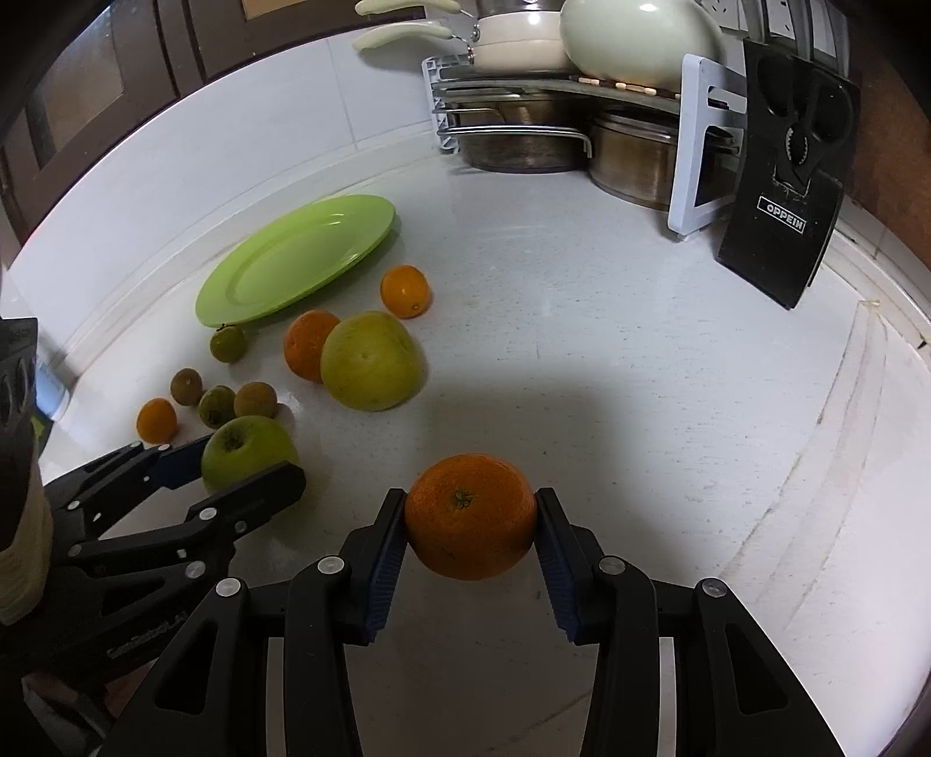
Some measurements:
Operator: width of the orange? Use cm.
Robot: about 4 cm
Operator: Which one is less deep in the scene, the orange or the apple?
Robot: the orange
